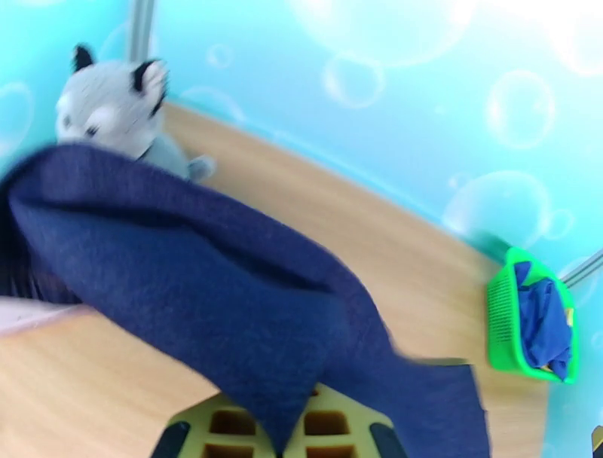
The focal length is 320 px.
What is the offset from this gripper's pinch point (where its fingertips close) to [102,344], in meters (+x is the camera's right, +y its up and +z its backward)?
(-0.206, -0.079, -0.205)

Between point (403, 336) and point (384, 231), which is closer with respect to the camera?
point (403, 336)

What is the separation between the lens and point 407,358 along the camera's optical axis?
0.408 m

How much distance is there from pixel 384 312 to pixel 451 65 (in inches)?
15.49

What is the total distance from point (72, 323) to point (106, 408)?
0.106 meters

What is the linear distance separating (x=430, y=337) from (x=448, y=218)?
288 mm

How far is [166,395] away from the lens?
0.293 m

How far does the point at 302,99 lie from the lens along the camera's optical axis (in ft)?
1.662

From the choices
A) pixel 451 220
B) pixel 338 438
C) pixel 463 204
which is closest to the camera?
pixel 338 438

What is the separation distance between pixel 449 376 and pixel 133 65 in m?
0.584

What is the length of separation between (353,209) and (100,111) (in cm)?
41.8

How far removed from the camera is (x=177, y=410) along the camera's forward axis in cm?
28.7

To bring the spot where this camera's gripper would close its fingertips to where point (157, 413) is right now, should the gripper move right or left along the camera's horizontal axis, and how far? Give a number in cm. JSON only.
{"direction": "left", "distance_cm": 13.8}

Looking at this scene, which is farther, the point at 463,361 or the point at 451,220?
the point at 451,220

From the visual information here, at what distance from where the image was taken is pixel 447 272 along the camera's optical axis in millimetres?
531

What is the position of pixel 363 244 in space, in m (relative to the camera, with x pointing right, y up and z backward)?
(0.128, -0.020, -0.495)

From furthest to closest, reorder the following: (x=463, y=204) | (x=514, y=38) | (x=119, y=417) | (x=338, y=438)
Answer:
(x=463, y=204), (x=514, y=38), (x=119, y=417), (x=338, y=438)

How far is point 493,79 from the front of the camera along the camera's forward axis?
0.363 meters

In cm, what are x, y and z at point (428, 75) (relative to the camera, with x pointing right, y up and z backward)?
(22.6, 24.3, -40.6)

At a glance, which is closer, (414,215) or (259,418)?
(259,418)

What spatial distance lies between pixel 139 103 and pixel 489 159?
0.558 meters

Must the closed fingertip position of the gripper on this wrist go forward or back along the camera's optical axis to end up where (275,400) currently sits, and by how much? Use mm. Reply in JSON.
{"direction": "back", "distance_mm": 19}

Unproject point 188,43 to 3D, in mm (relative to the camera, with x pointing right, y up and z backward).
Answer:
(-168, 332, -462)

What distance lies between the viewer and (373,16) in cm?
36.0

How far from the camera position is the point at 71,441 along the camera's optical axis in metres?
0.219

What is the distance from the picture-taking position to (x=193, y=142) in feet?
1.611

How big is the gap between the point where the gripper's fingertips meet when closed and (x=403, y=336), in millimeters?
397
